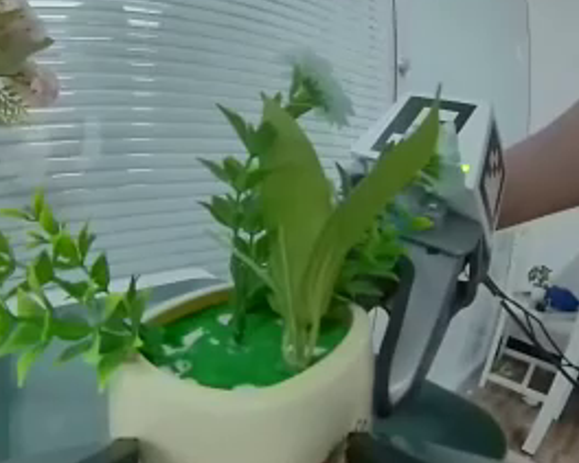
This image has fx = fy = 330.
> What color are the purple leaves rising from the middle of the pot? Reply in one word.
Green
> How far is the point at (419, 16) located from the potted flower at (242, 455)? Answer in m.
0.970 m
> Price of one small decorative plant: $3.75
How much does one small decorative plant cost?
$3.75 each
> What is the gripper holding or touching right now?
It appears to be gripping a cream-colored pot with green plants in it.
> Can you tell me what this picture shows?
A cream pot of artificial-looking green plants is seen close up in front of window blinds, with a person's arm and a device with black-and-white markers behind it.
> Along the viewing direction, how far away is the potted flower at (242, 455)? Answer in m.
0.067 m
